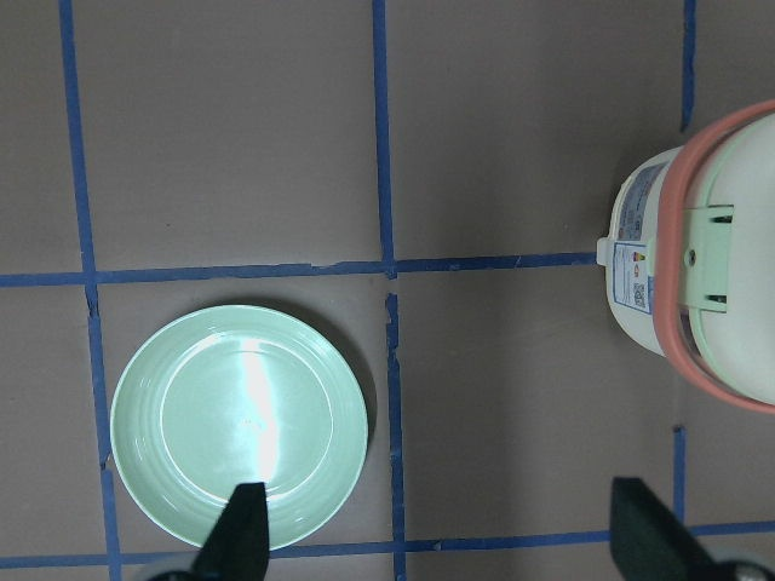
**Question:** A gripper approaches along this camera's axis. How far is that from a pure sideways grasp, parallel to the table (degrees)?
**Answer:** 84

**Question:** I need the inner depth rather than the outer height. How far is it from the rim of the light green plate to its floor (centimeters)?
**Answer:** 1.3

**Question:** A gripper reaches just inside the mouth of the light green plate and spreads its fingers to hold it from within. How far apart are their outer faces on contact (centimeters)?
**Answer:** 19.4

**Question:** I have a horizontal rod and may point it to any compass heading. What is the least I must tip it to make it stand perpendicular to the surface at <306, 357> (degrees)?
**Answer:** 81

